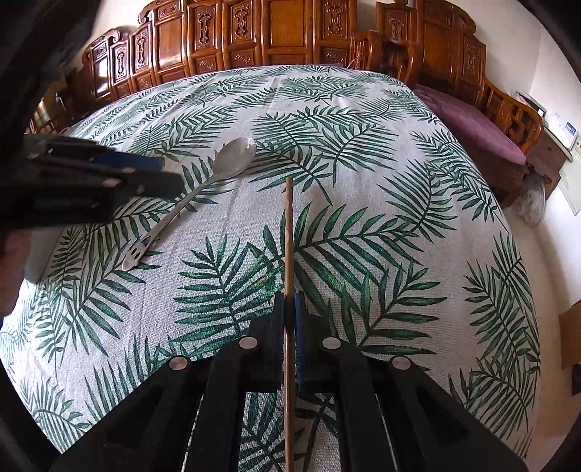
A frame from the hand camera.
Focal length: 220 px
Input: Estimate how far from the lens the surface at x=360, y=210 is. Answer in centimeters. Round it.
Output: 17 cm, roughly.
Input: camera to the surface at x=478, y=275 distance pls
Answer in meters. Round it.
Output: Somewhere near 0.13 m.
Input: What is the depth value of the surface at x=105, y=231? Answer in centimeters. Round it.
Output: Somewhere near 17 cm.
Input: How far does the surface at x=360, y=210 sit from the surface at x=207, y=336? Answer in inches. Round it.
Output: Looks like 6 in.
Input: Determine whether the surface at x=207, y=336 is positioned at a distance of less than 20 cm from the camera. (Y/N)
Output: Y.
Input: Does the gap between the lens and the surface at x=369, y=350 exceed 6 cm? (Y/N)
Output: Y.
